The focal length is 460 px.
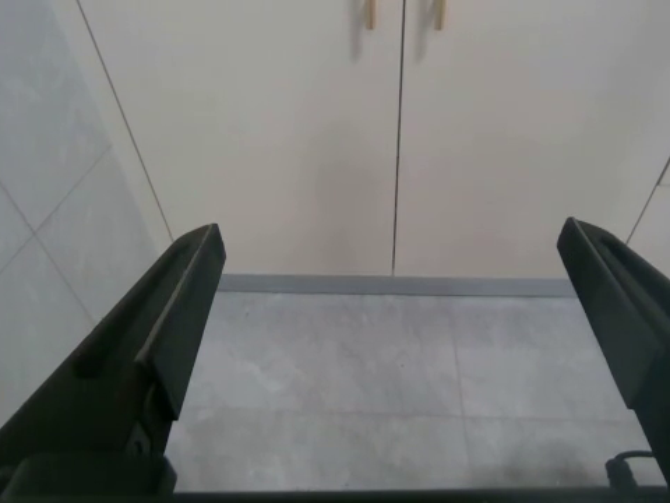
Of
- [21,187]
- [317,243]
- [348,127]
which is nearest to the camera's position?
[21,187]

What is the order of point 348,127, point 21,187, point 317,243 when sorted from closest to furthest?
point 21,187 < point 348,127 < point 317,243

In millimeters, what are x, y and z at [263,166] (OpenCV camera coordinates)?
(-109, -128, 703)

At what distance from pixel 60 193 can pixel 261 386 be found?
1.499 feet

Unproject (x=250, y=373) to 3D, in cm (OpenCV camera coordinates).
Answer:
(-15.7, 22.8, 85.6)

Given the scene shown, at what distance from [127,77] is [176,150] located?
0.115 m

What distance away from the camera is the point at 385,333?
0.904 m

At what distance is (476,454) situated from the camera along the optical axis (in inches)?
28.93

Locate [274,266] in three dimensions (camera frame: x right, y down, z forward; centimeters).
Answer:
(-11.2, 2.8, 85.8)

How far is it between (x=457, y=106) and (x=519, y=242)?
0.959ft

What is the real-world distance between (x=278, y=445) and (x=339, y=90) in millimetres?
567

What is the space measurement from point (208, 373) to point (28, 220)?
1.426 ft

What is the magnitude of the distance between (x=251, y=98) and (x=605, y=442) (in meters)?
0.785

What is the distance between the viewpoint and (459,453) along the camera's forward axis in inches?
29.04

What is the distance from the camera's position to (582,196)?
27.65 inches

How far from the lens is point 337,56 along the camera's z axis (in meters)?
0.581

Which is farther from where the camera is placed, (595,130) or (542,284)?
(542,284)

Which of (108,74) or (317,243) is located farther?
(317,243)

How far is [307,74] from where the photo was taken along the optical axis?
59.9 centimetres

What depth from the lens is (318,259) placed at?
33.07 inches

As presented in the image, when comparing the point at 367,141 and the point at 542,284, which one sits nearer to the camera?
the point at 367,141

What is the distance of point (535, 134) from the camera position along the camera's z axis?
63.6 centimetres

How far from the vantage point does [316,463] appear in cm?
73.9
